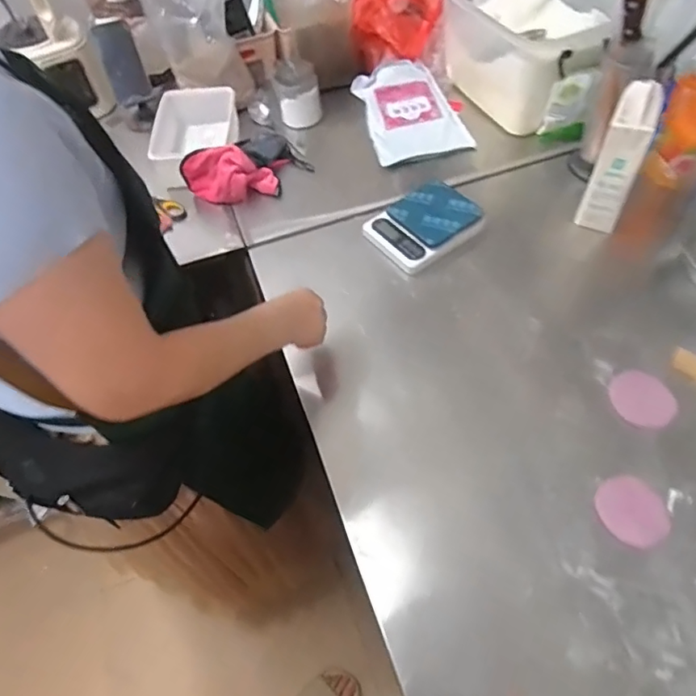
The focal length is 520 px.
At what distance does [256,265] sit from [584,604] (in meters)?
0.683

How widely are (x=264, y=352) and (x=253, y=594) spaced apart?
88.1 centimetres

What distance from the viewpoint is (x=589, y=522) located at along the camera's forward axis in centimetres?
62.5

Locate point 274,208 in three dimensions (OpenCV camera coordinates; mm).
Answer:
(-136, -256, 961)

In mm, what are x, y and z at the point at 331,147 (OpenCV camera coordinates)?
(-35, -423, 1104)

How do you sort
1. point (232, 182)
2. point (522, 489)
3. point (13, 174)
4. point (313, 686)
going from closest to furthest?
point (13, 174), point (522, 489), point (232, 182), point (313, 686)

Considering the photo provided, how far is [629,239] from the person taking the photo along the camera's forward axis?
3.163ft

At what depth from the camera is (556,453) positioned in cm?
69.9

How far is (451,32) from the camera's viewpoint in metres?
1.081

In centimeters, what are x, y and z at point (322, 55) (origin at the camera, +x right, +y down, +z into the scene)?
(-5.3, -61.1, 109.2)

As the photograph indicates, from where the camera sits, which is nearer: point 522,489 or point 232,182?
point 522,489

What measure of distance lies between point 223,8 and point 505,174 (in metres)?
0.648

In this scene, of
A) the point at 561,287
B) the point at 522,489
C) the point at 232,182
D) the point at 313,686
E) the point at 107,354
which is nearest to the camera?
the point at 107,354

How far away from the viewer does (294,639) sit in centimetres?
125.0

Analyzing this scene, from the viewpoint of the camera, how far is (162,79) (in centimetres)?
116.9

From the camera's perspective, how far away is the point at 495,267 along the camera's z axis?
3.643 feet

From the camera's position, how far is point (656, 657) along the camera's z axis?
54.5cm

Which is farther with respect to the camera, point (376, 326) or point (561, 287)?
point (561, 287)

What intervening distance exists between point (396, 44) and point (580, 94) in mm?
400

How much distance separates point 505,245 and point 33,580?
146.3 cm

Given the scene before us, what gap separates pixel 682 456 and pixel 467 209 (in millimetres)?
488

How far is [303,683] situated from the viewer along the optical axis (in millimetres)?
1233

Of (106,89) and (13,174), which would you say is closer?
(13,174)
